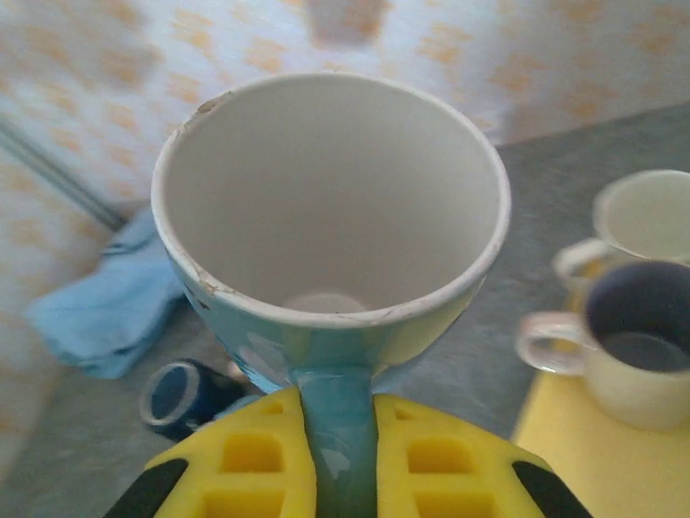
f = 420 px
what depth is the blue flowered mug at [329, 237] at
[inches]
Approx. 6.1 inches.
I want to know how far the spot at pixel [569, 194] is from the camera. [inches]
Approx. 19.1 inches.
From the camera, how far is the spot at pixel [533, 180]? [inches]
Approx. 20.5 inches.
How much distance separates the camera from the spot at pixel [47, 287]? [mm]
Approx. 755 millimetres.
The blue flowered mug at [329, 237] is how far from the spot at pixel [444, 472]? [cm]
Approx. 9.8 centimetres.
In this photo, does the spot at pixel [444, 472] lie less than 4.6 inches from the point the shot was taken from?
Yep.
